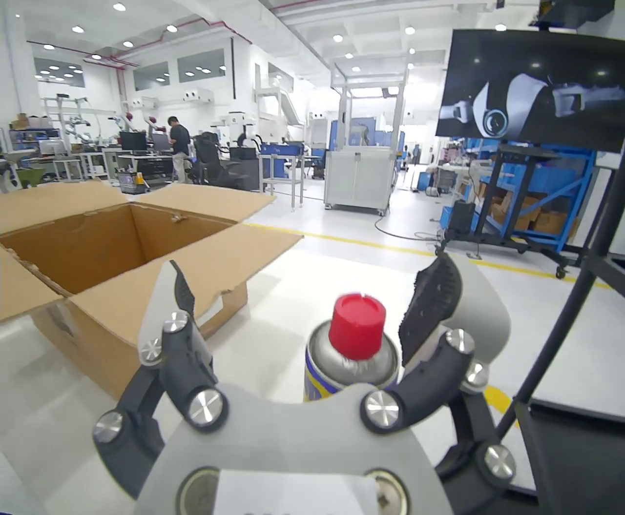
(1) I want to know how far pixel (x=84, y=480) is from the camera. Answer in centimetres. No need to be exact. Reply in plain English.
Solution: Seen from the camera, pixel (x=84, y=480) lies at a depth of 19 cm.
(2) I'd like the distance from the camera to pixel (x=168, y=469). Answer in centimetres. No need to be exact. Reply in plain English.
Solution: Pixel (x=168, y=469) has a depth from the camera of 5 cm.
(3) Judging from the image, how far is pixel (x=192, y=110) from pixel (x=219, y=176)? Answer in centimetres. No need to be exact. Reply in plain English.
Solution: The straight-line distance between pixel (x=192, y=110) and pixel (x=219, y=176) is 374 cm.
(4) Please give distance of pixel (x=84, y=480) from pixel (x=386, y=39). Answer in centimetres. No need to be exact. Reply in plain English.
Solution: Pixel (x=386, y=39) lies at a distance from pixel (x=84, y=480) of about 651 cm.
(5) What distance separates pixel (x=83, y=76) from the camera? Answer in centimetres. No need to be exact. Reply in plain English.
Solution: The camera sees pixel (x=83, y=76) at a depth of 522 cm.
